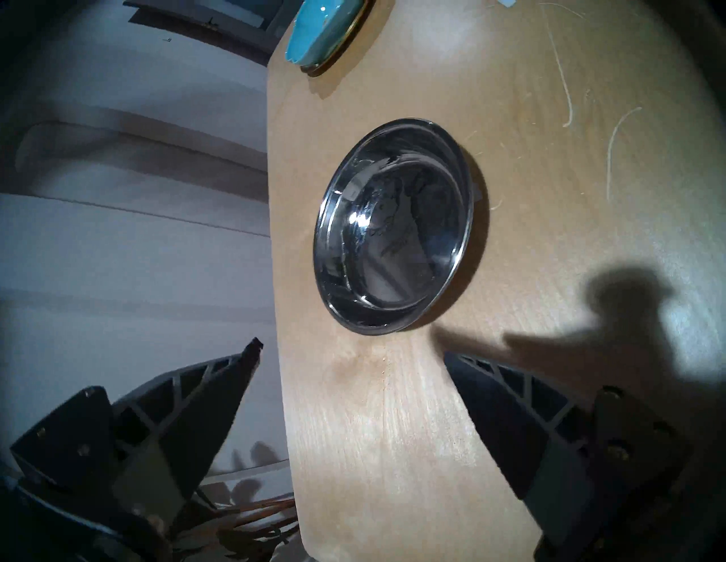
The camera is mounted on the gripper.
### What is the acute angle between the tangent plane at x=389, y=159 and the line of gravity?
36°

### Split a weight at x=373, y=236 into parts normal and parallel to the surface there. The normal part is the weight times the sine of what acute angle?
89°

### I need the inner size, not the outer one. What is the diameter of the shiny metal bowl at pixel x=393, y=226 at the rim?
18.3 cm

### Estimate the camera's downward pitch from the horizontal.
41°

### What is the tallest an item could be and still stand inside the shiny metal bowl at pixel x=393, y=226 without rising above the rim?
3.8 cm

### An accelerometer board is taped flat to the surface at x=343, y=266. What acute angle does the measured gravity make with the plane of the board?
39°

